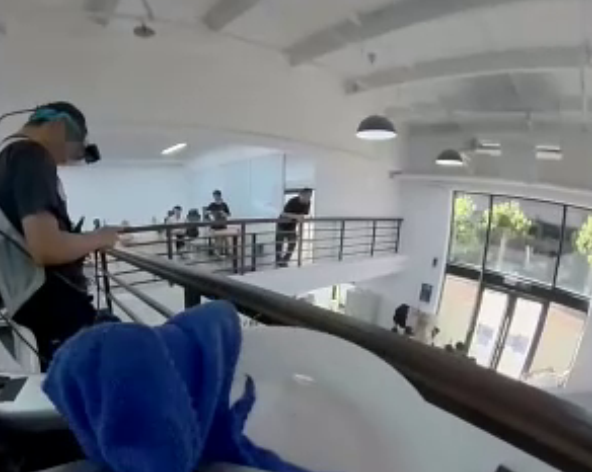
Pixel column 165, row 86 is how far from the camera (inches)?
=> Looks like 143.0 inches.
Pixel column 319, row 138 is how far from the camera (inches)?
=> Looks like 217.1 inches.
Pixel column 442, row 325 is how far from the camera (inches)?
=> Looks like 273.6 inches.
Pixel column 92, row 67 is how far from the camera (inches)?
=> Looks like 114.9 inches.
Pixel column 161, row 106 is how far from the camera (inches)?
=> Looks like 143.9 inches.
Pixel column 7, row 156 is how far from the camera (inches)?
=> Looks like 23.4 inches.
